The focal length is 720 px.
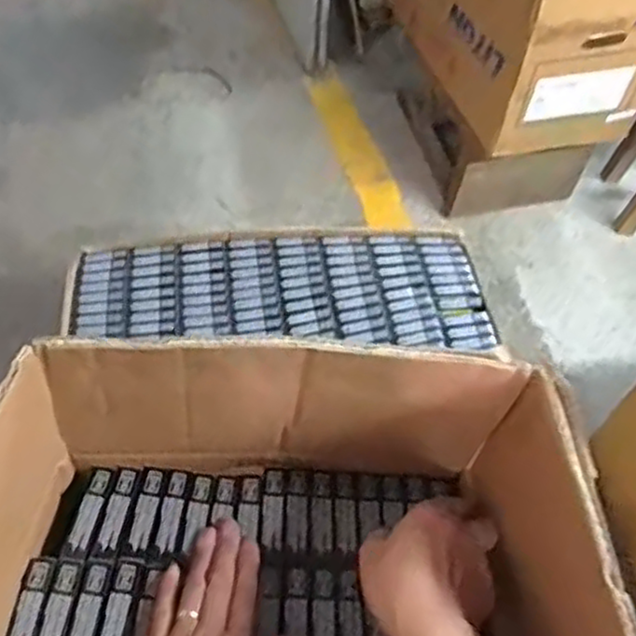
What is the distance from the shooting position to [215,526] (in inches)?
21.72

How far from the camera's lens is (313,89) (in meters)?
2.184

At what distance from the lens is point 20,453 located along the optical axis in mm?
469

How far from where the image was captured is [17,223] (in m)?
1.776

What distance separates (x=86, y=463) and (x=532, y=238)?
1.570m

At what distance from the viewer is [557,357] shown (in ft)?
5.518

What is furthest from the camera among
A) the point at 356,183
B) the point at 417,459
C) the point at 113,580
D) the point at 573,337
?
the point at 356,183

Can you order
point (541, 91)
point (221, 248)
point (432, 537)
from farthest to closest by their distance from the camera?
1. point (541, 91)
2. point (221, 248)
3. point (432, 537)

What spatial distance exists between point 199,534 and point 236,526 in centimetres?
2.8

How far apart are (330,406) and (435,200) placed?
1560 millimetres

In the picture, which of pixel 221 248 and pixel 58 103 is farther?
pixel 58 103

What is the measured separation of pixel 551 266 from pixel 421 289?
88.3cm

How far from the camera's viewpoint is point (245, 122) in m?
1.986

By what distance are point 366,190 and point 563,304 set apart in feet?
1.869

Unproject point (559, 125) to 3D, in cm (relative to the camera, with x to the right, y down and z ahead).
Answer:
(53.2, -42.7, 160.7)

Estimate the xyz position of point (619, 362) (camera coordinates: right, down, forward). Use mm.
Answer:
(672, 95, 1674)

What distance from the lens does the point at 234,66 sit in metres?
2.170

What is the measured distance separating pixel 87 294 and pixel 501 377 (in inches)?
28.97

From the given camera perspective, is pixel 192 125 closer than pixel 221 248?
No

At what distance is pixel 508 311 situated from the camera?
1.758m

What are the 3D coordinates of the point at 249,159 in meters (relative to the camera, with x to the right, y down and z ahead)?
(-0.183, -0.423, 1.897)

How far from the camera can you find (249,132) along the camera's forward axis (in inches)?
77.31

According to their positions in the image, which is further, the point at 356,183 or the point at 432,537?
the point at 356,183
